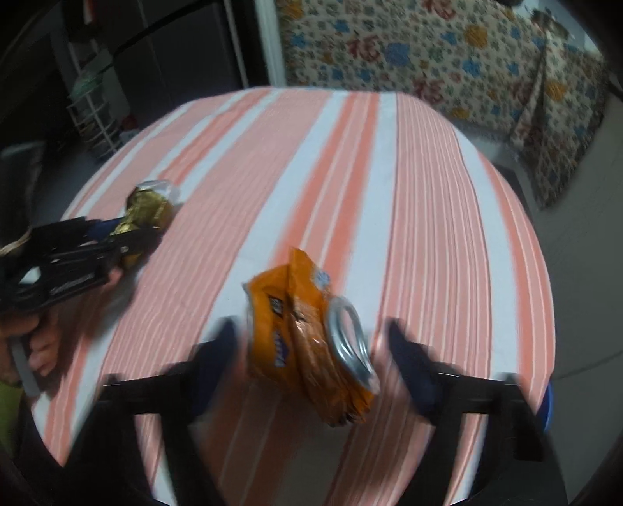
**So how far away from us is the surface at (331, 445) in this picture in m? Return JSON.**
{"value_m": 0.103}

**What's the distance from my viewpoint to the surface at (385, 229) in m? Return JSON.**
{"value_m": 0.174}

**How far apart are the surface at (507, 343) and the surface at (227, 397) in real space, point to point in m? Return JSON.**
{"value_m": 0.185}

